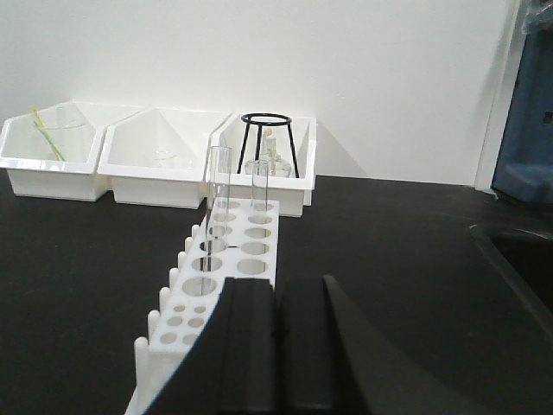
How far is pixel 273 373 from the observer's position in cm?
7.5

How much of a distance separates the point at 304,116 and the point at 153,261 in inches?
16.47

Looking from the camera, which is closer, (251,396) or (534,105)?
(251,396)

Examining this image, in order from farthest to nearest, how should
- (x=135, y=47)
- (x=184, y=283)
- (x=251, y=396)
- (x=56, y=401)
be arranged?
(x=135, y=47)
(x=56, y=401)
(x=184, y=283)
(x=251, y=396)

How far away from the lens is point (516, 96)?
2.422 feet

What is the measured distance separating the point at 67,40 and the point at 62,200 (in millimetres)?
318

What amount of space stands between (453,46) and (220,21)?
1.311 feet

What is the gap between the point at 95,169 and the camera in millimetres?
617

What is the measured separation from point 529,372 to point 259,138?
439mm

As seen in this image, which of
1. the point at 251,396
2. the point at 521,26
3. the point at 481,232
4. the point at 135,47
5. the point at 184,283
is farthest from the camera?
the point at 135,47

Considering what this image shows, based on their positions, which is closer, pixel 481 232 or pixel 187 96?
pixel 481 232

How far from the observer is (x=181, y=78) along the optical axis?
2.584 feet

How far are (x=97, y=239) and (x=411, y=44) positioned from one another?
23.12 inches

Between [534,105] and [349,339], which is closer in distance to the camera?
[349,339]

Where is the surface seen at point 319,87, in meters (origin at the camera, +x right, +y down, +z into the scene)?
(0.079, -0.190, 0.774)

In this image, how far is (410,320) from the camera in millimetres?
425

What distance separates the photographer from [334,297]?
0.10 meters

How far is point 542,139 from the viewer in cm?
74.8

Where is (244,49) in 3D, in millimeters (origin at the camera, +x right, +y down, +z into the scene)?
(-56, -254, 761)

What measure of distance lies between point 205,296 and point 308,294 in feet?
0.63

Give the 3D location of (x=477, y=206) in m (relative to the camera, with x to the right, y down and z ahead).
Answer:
(0.334, 0.022, 0.715)

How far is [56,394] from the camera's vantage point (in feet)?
1.05

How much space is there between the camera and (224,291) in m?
0.10
